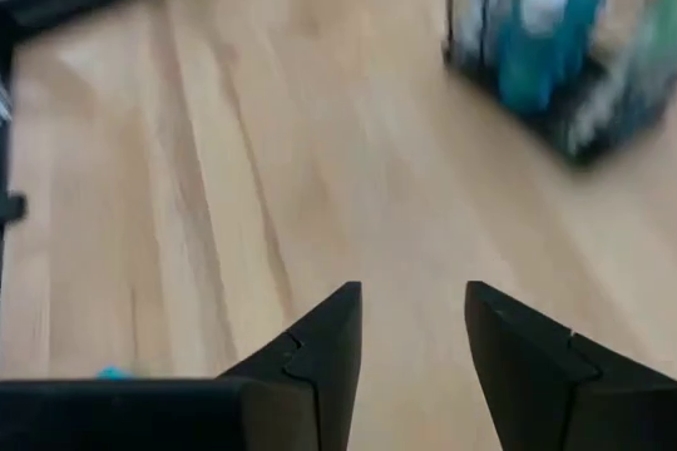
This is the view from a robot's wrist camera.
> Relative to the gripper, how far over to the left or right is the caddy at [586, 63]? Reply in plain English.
It comes to 143 mm right.
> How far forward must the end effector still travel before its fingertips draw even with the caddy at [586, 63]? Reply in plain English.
218 mm.
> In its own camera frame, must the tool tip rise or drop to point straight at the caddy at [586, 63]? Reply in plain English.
It has to go up to point at the caddy at [586, 63].
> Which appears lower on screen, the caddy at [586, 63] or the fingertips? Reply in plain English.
In the 2D image, the fingertips appear lower than the caddy at [586, 63].
